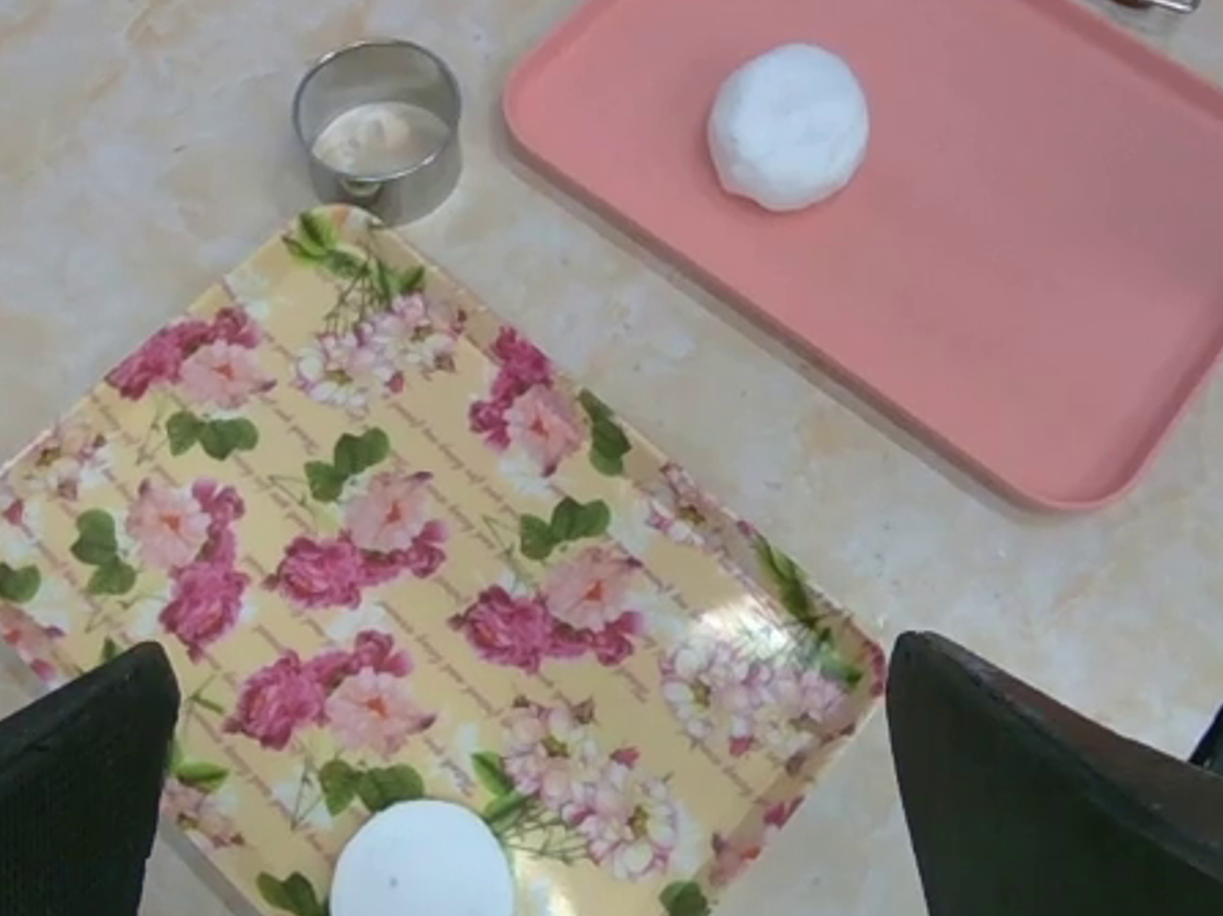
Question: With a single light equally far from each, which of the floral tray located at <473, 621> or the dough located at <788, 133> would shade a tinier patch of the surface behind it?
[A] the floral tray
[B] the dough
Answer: [B]

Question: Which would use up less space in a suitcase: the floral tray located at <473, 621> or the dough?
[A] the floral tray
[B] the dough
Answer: [B]

